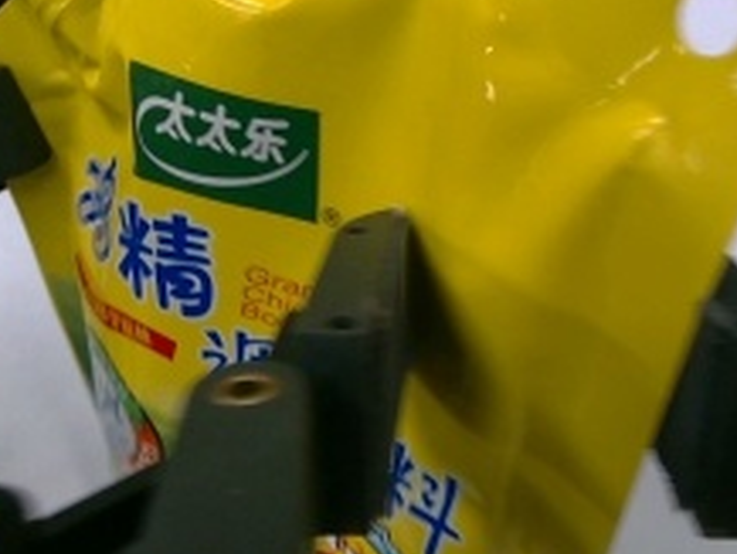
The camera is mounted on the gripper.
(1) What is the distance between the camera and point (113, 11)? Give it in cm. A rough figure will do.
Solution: around 12 centimeters
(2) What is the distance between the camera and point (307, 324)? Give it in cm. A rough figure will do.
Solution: around 7 centimeters
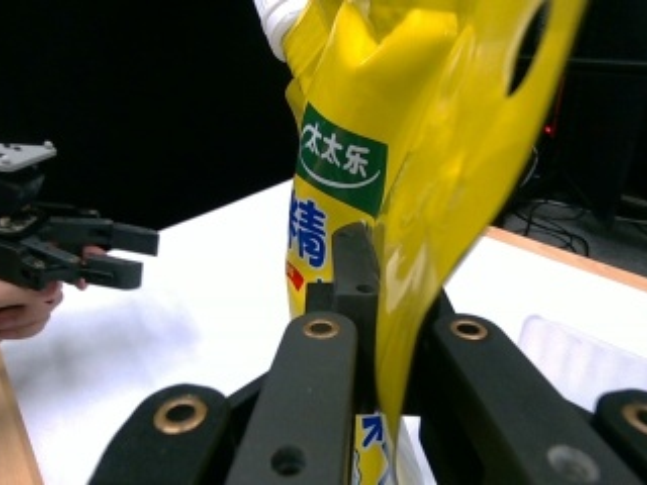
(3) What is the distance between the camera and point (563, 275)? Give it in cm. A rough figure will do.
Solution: around 46 centimeters
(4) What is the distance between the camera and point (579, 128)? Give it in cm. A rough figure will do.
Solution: around 169 centimeters
